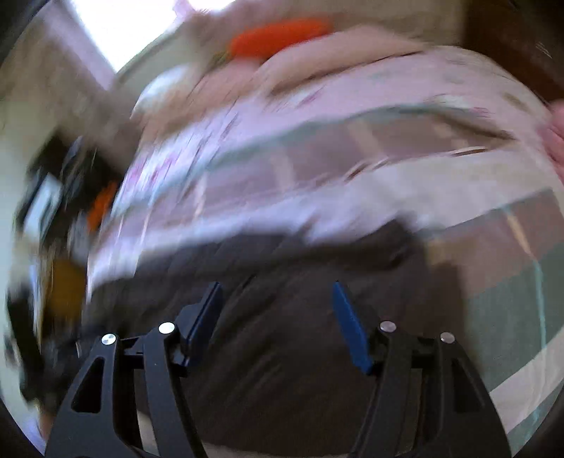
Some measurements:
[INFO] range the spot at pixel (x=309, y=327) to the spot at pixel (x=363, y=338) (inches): 8.1
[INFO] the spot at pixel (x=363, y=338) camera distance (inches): 2.7
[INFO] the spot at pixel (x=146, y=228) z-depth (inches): 21.0
